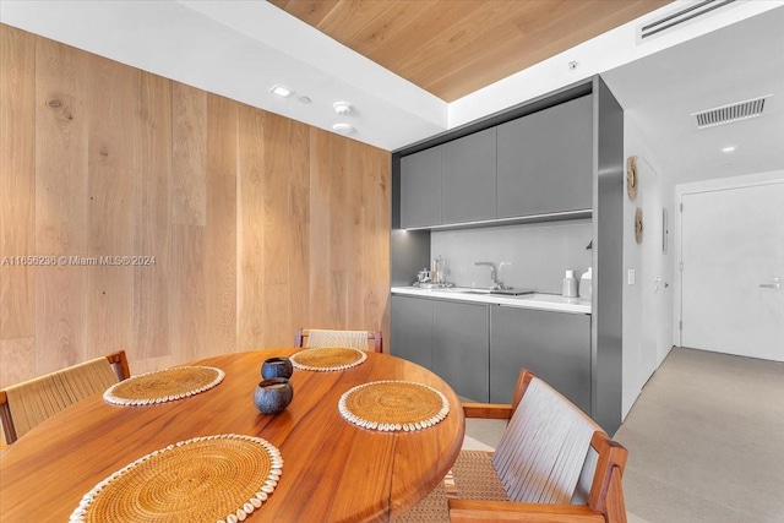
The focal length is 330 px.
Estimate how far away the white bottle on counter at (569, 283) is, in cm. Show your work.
Edges: (569, 269), (570, 297)
Real size ≈ 22.6 cm
Apparent size = √((570 - 569)² + (297 - 269)²) = 28 px
Distance = focal length · real size / apparent size = 330 · 22.6 / 28 = 266.4 cm
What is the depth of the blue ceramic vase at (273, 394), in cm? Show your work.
Edges: (253, 396), (293, 396)
Real size ≈ 11.7 cm
Apparent size = 293 - 253 = 40 px
Distance = focal length · real size / apparent size = 330 · 11.7 / 40 = 96.5 cm
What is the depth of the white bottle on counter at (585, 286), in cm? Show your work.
Edges: (589, 267), (588, 301)
Real size ≈ 25.3 cm
Apparent size = √((589 - 588)² + (301 - 267)²) = 34 px
Distance = focal length · real size / apparent size = 330 · 25.3 / 34 = 245.6 cm
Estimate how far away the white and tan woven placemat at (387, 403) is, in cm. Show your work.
Edges: (337, 406), (450, 406)
Real size ≈ 34.8 cm
Apparent size = 450 - 337 = 113 px
Distance = focal length · real size / apparent size = 330 · 34.8 / 113 = 101.6 cm
